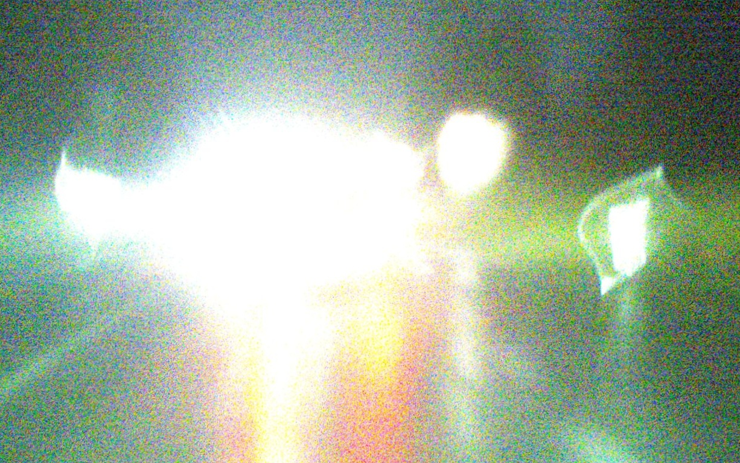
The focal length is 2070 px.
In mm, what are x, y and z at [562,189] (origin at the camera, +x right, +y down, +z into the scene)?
(5056, -1101, 54294)

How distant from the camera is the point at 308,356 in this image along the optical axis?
2435cm

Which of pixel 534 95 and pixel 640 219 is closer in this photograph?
pixel 640 219

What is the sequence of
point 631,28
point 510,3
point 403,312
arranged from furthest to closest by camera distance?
1. point 510,3
2. point 631,28
3. point 403,312

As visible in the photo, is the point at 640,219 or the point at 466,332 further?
the point at 466,332

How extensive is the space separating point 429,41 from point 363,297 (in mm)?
30732

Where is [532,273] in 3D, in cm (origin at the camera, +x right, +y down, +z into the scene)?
(427, 109, 5438)

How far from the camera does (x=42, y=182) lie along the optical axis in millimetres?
54626

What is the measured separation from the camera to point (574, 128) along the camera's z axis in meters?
54.5

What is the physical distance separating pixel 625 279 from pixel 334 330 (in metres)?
11.7

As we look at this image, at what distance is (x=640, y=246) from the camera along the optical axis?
34.9m

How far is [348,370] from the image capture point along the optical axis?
2428 centimetres

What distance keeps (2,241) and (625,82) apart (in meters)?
16.9

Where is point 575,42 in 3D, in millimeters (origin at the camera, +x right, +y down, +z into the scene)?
(5396, -4918, 54272)

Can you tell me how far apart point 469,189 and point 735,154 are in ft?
34.1

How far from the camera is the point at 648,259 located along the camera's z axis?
34.9 m

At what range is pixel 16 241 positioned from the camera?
179ft

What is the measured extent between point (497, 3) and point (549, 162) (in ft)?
14.3

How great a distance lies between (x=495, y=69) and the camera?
54.3 metres

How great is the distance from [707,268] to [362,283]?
39.8 ft

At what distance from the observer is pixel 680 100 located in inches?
1803

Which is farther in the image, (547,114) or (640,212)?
(547,114)

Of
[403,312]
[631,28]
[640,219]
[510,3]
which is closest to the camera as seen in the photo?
[403,312]
